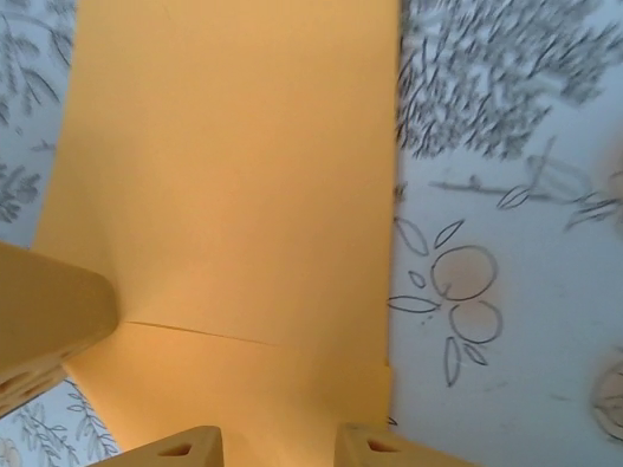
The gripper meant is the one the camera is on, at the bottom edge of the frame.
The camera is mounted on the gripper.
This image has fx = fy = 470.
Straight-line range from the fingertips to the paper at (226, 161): 7.2 cm.
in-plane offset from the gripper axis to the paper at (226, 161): 1.4 cm left and 4.6 cm up.
